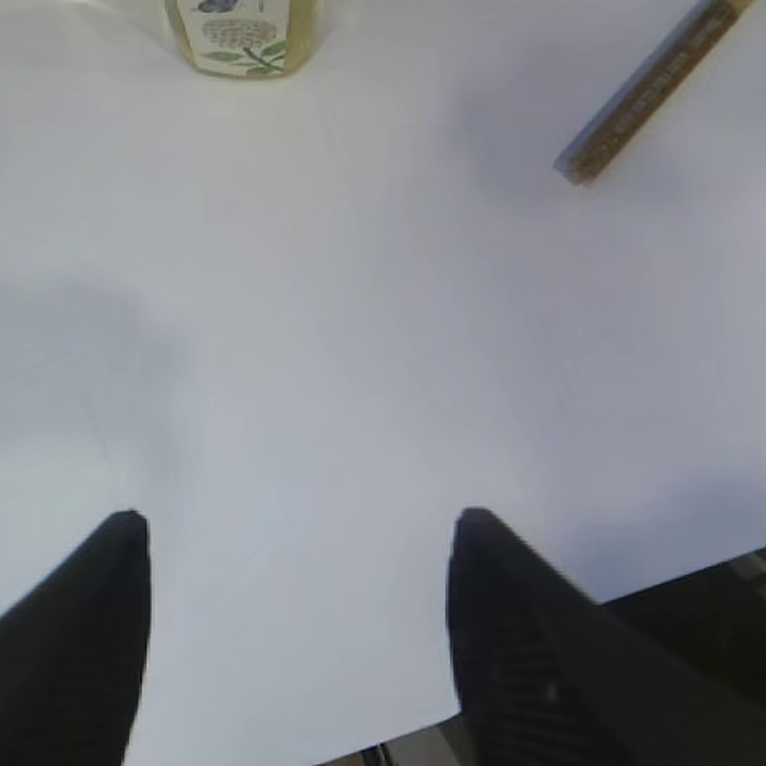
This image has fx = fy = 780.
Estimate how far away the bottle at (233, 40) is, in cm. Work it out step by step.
Actual size ≈ 5.5 cm
Opposite edges: (176, 40), (313, 40)
Size in the image = 313 - 176 = 137 px
Depth = focal length × actual size / size in the image = 780 × 5.5 / 137 = 31.3 cm
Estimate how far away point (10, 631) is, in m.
0.083
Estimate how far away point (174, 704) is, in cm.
33.4
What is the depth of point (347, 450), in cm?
33.8
